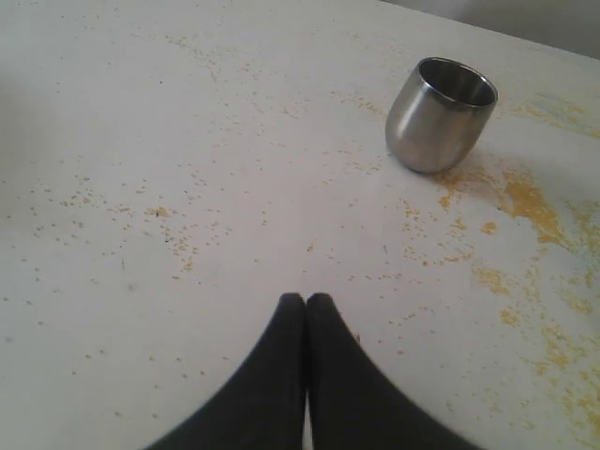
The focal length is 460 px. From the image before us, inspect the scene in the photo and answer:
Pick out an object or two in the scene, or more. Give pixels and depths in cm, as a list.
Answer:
- steel cup (440,114): 33.6 cm

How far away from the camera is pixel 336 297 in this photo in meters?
0.271

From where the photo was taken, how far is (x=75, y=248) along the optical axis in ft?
0.828

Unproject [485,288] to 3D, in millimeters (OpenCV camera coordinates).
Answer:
(124, 56, 308)

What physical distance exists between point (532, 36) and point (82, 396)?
2.471 feet

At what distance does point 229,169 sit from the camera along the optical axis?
328 millimetres

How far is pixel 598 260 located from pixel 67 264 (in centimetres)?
37.3

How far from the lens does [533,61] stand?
0.624 metres

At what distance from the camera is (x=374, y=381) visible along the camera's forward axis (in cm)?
7.7

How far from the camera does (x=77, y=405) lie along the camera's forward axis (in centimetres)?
20.0

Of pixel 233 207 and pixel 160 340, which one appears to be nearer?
pixel 160 340

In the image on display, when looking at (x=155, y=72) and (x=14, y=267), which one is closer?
(x=14, y=267)

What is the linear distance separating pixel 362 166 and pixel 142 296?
0.200m

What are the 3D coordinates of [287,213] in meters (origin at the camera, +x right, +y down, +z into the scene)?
(-0.008, 0.006, 0.310)

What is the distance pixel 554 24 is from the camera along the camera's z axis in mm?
692

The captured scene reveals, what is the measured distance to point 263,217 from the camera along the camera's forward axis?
11.93 inches

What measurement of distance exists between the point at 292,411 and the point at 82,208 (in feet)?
0.790
